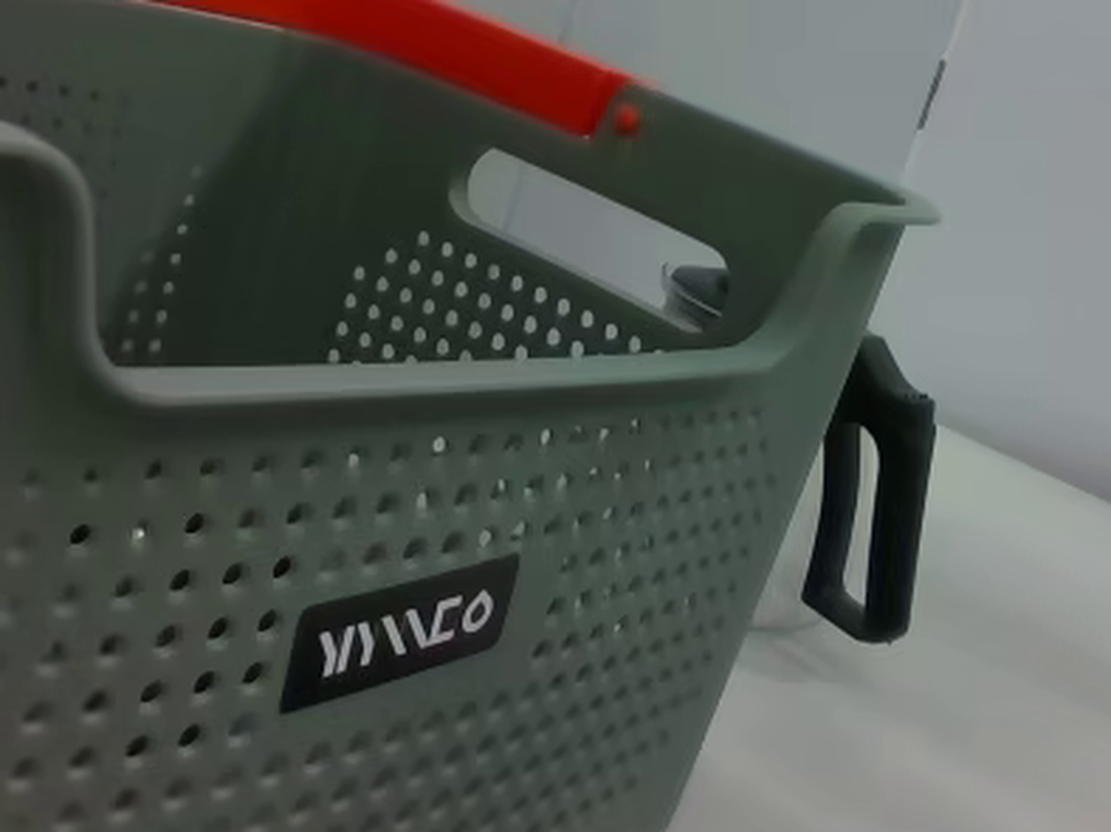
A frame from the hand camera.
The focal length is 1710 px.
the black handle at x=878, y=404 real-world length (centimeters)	10.3
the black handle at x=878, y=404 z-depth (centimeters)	60.7
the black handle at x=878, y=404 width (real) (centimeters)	3.8
